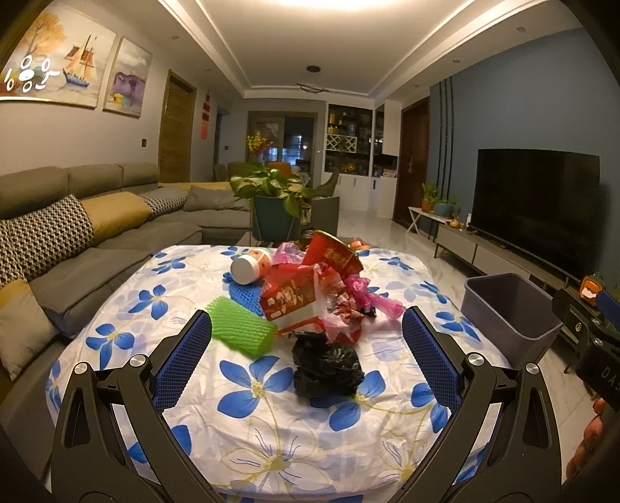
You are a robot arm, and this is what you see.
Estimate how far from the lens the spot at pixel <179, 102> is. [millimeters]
2553 mm.
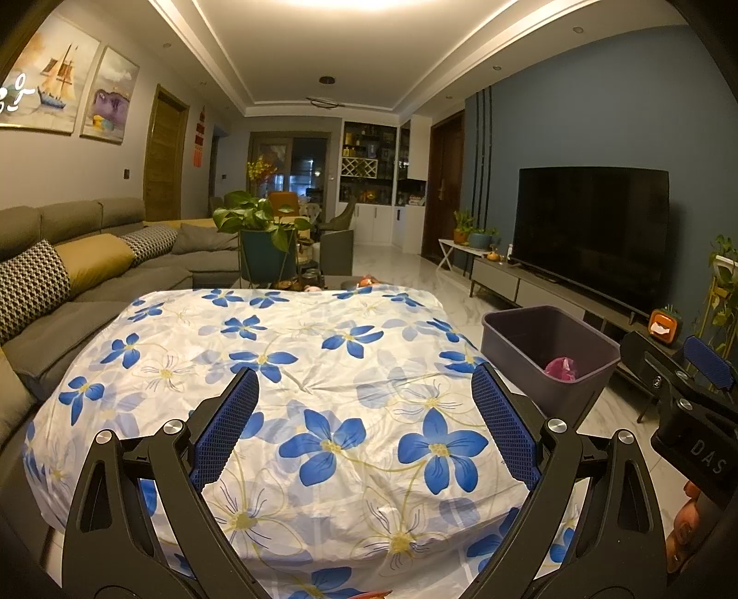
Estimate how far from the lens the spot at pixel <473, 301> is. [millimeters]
2457 mm.
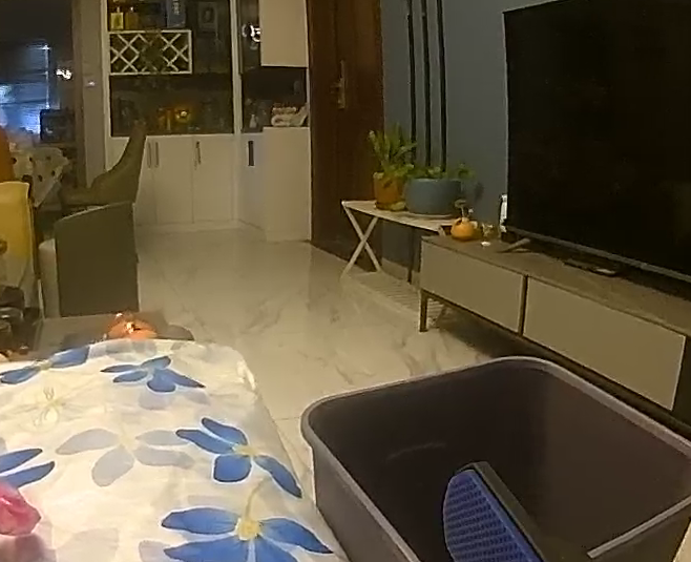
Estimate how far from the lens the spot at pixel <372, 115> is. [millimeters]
3913 mm.
